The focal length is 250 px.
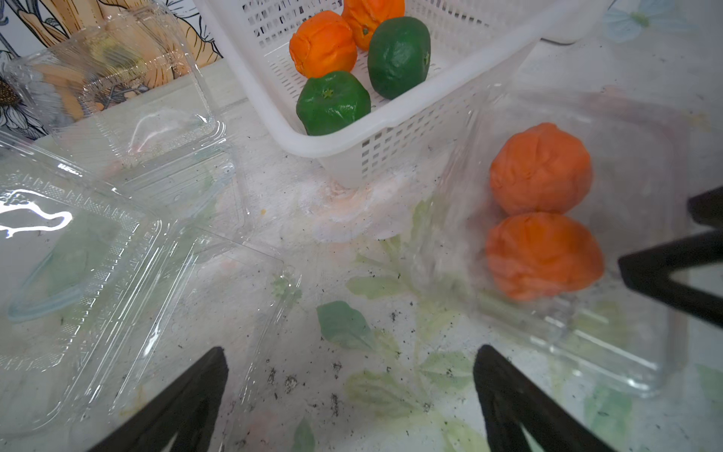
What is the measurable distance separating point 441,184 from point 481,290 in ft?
0.31

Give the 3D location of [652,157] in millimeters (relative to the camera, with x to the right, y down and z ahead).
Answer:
(252, -48, 213)

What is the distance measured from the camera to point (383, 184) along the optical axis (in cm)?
25.2

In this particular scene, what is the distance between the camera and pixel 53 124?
0.41 metres

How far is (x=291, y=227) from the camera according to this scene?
0.25 m

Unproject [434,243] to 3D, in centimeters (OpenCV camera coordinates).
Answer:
(6.9, 2.0, 21.6)

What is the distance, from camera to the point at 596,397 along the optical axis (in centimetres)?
15.7

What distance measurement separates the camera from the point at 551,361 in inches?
6.63

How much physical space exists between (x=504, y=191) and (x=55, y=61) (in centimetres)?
60.5

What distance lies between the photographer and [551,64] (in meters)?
0.28

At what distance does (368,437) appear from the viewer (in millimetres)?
169

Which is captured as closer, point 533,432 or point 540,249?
point 533,432

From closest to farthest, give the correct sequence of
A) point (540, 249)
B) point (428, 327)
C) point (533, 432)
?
point (533, 432) → point (540, 249) → point (428, 327)

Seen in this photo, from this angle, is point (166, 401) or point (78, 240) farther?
point (78, 240)

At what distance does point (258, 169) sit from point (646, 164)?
36.4 cm

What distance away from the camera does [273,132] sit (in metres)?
0.17

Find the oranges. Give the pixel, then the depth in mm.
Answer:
(539, 168), 182 mm

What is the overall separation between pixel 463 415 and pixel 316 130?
24.2 centimetres
